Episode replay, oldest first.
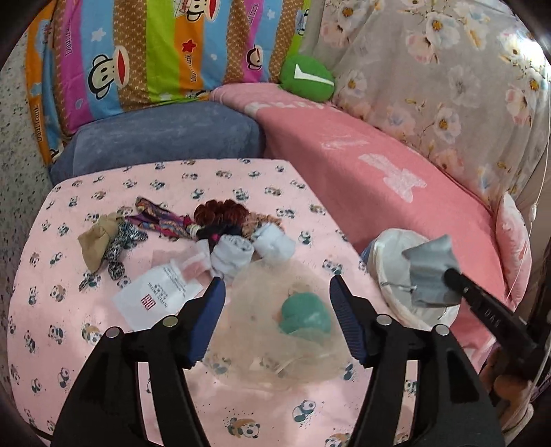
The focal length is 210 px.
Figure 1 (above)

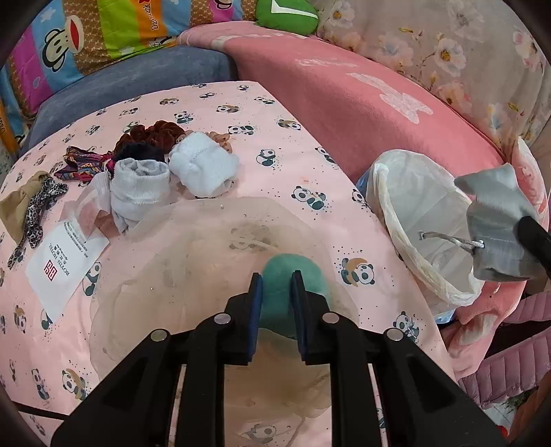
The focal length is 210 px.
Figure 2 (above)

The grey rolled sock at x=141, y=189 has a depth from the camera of 13.5 centimetres.
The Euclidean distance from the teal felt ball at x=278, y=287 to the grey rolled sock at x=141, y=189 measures 12.2 centimetres.
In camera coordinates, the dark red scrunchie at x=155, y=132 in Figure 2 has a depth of 20.0 centimetres.
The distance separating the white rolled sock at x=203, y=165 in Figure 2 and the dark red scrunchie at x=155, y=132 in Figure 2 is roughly 10.8 centimetres.
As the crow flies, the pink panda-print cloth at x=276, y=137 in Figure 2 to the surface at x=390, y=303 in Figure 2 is 24.2 centimetres.
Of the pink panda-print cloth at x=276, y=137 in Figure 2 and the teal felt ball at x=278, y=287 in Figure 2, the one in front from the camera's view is the teal felt ball.
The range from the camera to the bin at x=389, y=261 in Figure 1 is 46.1 centimetres.
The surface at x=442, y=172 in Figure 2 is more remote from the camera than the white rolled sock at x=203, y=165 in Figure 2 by 13.3 centimetres.
